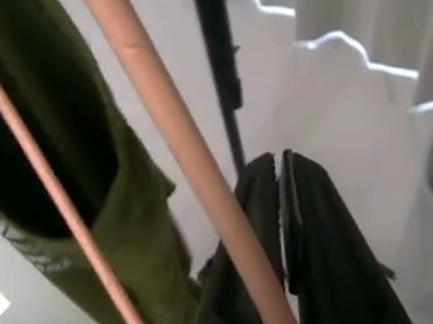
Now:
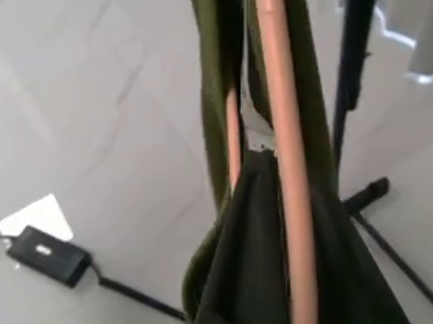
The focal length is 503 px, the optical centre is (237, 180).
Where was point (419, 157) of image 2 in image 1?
[323, 128]
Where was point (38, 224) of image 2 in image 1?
out of view
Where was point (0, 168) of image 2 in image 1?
out of view
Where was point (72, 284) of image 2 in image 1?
out of view
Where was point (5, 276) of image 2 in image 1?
out of view
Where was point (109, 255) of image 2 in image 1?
out of view
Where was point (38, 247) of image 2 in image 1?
out of view
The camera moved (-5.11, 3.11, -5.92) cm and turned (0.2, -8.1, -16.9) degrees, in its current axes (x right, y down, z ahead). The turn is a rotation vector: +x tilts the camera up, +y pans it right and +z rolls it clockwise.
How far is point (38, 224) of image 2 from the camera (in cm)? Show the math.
In image 1: out of view, so can't triangulate
Estimated depth ≈ 138.5 cm
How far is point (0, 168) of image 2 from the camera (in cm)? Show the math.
In image 1: out of view, so can't triangulate
Estimated depth ≈ 150.0 cm
